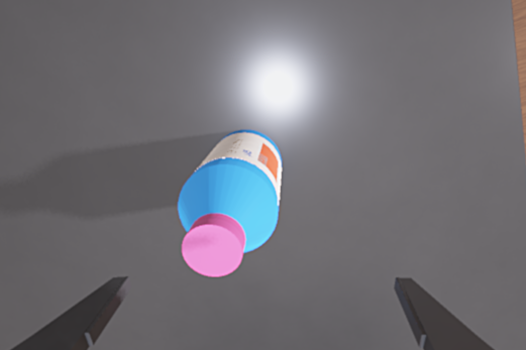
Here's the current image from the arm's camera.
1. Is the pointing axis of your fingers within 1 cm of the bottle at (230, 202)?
no
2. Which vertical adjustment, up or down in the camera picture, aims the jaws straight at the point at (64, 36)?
To point straight at the point at (64, 36), the robot's hand shifts in its camera picture up.
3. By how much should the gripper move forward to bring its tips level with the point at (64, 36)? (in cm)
In the pointing direction, the distance still to close between the jaws and the point at (64, 36) is 19.8 cm.
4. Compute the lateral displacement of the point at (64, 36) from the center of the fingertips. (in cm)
Relative to the jaws, the side-to-side position of the point at (64, 36) is 17.2 cm left.
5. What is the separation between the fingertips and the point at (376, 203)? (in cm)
The straight-line distance between the gripper tips and the point at (376, 203) is 22.6 cm.
